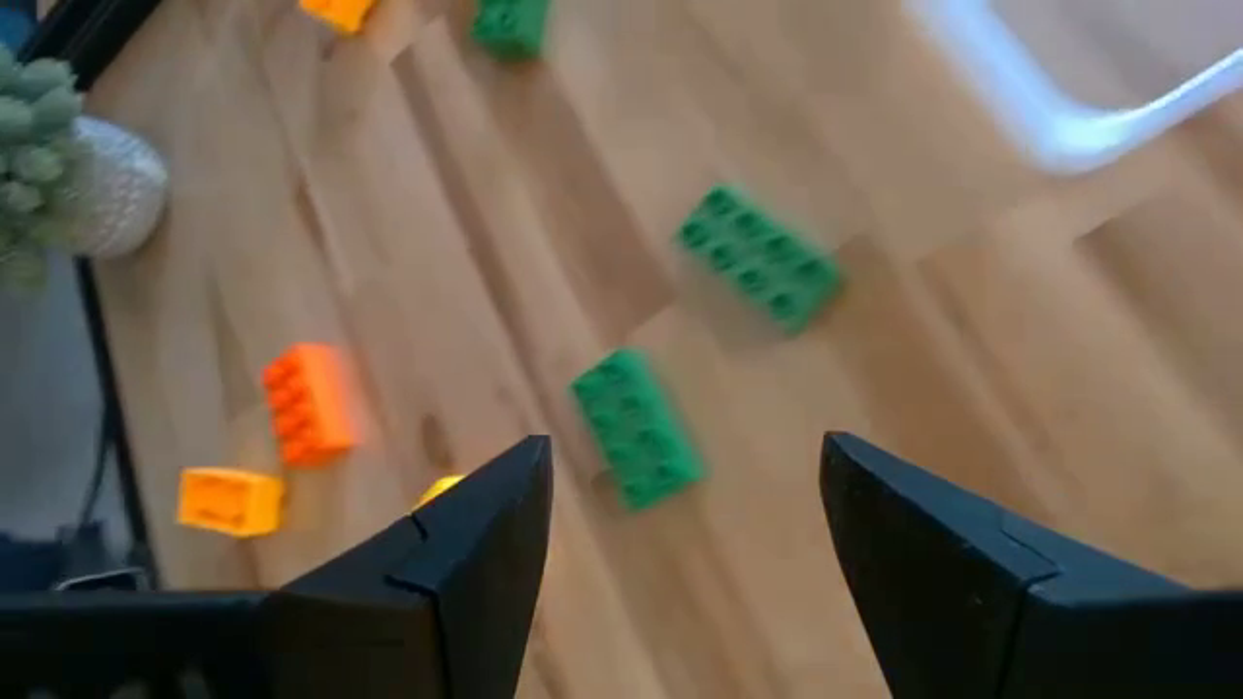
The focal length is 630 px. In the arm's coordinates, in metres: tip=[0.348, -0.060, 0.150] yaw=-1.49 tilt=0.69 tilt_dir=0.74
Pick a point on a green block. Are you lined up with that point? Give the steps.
Green block: pixel (641, 435)
Where the gripper would land if lowered vertically: (840, 457)
Gap right in the picture ≈ -0.074 m
Gap up in the picture ≈ 0.009 m
Picture right, in the arm's axes = (cos(yaw), sin(yaw)) = (cos(-1.49), sin(-1.49)) = (0.081, -0.997)
Picture up, in the arm's axes = (-sin(yaw), cos(yaw)) = (0.997, 0.081)
Move = gap right × picture right + gap up × picture up = -0.074 × (0.081, -0.997) + 0.009 × (0.997, 0.081) = (0.003, 0.075) m
New position = tip + move = (0.348, -0.060) + (0.003, 0.075) = (0.351, 0.015) m
Length of the move = √(0.003² + 0.075²) = 0.075 m
Lined up (within 0.02 m)? 0.075 ≥ 0.02, so no
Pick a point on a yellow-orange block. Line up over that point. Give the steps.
Yellow-orange block: pixel (230, 498)
Where the gripper would land if lowered vertically: (840, 457)
Gap right in the picture ≈ -0.340 m
Gap up in the picture ≈ -0.025 m
Picture right, in the arm's axes = (cos(yaw), sin(yaw)) = (cos(-1.49), sin(-1.49)) = (0.081, -0.997)
Picture up, in the arm's axes = (-sin(yaw), cos(yaw)) = (0.997, 0.081)
Move = gap right × picture right + gap up × picture up = -0.340 × (0.081, -0.997) + (-0.025) × (0.997, 0.081) = (-0.052, 0.337) m
New position = tip + move = (0.348, -0.060) + (-0.052, 0.337) = (0.296, 0.277) m
Length of the move = √((-0.052)² + 0.337²) = 0.341 m
Lined up to begin with (within 0.02 m)? 0.341 ≥ 0.02, so no
